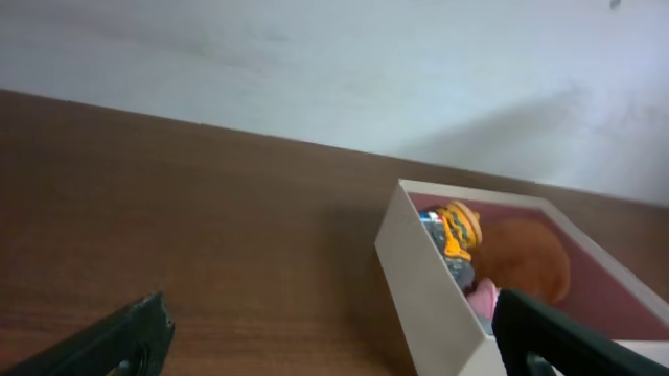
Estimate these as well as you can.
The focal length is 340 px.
fingertip-to-brown plush animal distance	302 millimetres.
